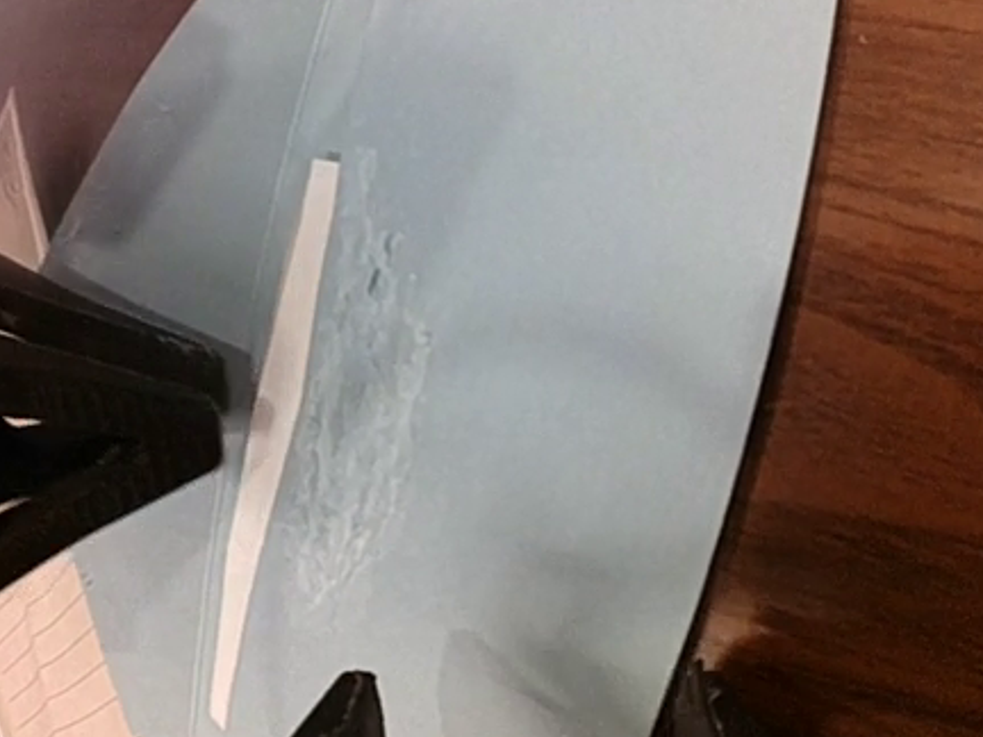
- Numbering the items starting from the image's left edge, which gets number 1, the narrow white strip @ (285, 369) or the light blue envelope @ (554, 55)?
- the narrow white strip
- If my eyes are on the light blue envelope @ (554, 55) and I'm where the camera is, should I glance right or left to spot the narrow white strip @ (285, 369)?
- left
